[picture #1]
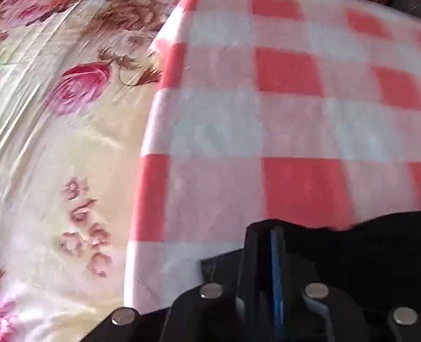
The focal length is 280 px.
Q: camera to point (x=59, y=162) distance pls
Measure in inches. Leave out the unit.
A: 16.6
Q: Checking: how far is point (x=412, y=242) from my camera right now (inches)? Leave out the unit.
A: 5.6
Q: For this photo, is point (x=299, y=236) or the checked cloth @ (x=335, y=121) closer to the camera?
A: point (x=299, y=236)
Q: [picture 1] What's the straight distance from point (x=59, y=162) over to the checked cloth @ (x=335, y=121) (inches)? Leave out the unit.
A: 16.3
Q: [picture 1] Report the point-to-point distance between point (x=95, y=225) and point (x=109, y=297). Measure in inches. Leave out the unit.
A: 4.0
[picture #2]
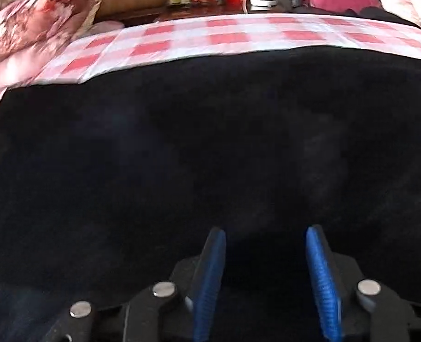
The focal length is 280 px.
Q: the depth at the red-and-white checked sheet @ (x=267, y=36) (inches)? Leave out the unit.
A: 14.0
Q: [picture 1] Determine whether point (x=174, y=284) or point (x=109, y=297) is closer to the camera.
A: point (x=174, y=284)
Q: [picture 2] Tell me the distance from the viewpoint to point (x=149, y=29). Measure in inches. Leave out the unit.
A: 17.6
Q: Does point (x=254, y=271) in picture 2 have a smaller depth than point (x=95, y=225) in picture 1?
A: Yes.
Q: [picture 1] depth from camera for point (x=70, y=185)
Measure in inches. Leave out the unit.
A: 16.0
